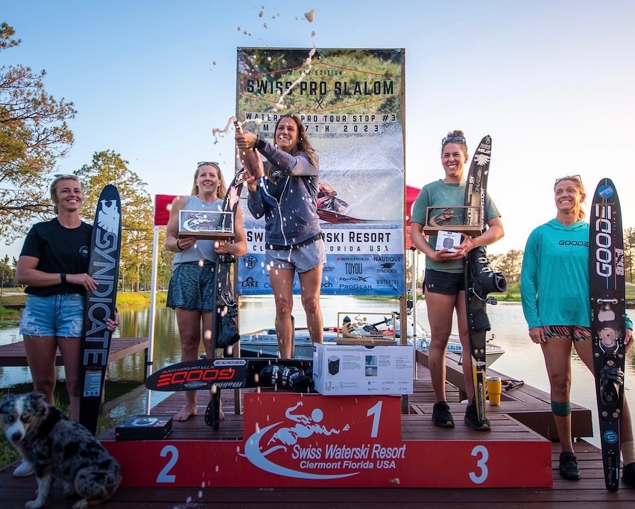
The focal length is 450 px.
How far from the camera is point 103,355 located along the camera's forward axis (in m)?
2.64

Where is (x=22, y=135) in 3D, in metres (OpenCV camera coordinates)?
(-8.70, -3.51, 13.17)

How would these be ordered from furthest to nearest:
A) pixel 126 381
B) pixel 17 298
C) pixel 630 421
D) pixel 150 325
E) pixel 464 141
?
pixel 17 298 > pixel 126 381 > pixel 150 325 > pixel 464 141 > pixel 630 421

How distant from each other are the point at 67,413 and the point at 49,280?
430cm

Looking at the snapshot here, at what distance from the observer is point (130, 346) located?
6.82m

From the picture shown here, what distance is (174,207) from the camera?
9.93ft

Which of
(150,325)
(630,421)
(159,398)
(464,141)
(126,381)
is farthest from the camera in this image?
(126,381)

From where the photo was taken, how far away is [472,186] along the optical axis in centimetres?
271

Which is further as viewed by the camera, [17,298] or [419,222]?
[17,298]

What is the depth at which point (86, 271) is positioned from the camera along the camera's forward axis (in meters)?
2.66

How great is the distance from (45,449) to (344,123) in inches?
147

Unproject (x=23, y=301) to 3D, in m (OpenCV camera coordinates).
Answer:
(-17.99, 2.90, 27.31)

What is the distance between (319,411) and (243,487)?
53 centimetres

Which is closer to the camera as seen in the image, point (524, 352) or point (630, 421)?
point (630, 421)

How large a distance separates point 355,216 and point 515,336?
14331mm

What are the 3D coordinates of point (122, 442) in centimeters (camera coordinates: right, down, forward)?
(-99, 96, 227)

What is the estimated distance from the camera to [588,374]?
9023mm

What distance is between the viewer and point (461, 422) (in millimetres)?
2654

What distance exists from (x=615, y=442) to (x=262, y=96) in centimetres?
397

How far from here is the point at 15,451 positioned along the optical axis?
4.00m

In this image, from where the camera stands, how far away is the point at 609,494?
7.12 feet

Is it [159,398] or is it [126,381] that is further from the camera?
[126,381]

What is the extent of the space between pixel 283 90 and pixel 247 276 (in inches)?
76.0
